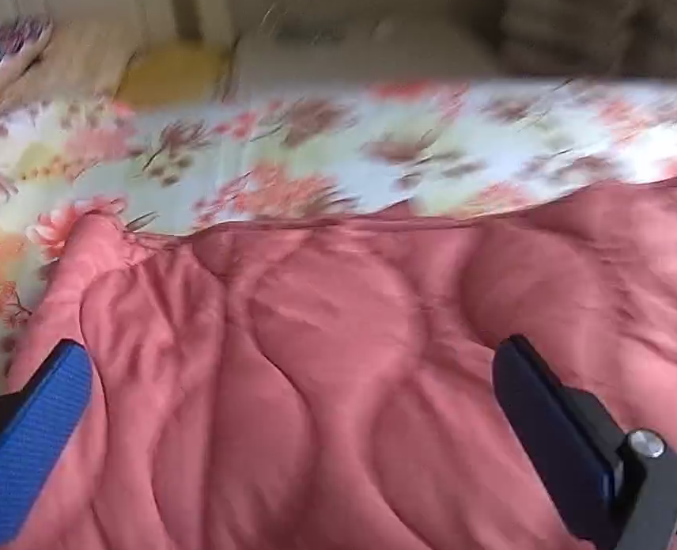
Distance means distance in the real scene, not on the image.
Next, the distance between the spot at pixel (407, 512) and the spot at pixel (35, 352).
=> It comes to 14.7cm.
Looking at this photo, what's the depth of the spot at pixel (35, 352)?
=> The camera is 16.4cm from the spot at pixel (35, 352).
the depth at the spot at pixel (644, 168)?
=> It's roughly 36.4cm from the lens.
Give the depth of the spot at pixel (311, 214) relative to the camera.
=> That's 33.5cm.
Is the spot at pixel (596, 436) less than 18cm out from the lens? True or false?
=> True
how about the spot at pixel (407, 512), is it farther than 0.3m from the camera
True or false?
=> False
